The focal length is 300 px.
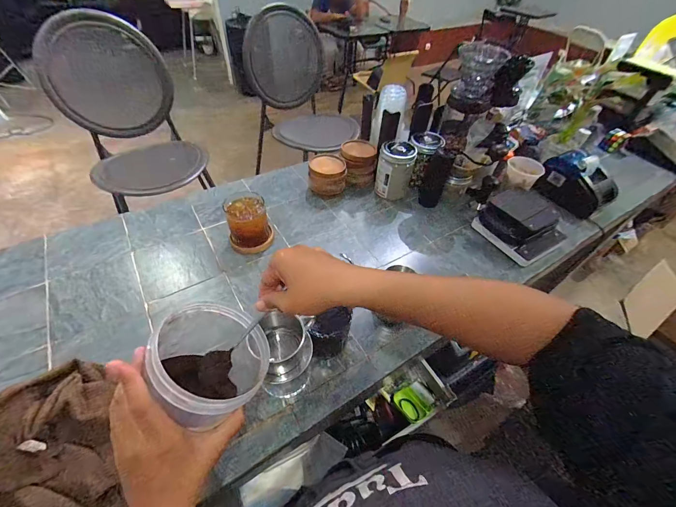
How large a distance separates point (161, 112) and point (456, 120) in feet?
3.790

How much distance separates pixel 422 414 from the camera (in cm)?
66.3

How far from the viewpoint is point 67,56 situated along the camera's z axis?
1.017m

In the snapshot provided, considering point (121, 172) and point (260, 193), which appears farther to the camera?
point (121, 172)

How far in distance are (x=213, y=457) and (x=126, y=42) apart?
1398 millimetres

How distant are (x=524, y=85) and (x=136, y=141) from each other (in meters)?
1.523

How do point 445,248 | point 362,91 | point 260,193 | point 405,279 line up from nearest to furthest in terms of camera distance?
point 405,279 < point 445,248 < point 260,193 < point 362,91

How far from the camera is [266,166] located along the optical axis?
4.996 feet

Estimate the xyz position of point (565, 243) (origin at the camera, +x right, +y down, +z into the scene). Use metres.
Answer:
(0.542, -0.025, 0.716)

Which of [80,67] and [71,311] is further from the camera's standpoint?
[80,67]

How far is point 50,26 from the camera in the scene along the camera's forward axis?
966mm

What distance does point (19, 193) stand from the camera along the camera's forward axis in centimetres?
198.2

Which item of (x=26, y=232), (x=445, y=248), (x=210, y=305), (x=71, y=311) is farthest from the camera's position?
(x=26, y=232)

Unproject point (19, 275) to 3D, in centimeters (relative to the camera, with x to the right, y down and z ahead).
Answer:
(-61.5, 4.2, 58.2)

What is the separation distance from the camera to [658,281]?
0.819m

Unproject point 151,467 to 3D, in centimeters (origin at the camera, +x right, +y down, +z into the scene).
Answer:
(-15.8, 18.1, 25.5)

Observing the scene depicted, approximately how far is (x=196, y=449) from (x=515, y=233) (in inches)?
27.75

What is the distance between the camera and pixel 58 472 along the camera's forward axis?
0.375m

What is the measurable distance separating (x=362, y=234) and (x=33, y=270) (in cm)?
67.2

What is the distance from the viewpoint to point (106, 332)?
525 millimetres

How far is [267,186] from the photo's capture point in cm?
79.6

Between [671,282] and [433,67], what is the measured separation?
2.225m

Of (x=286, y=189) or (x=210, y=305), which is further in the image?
(x=286, y=189)
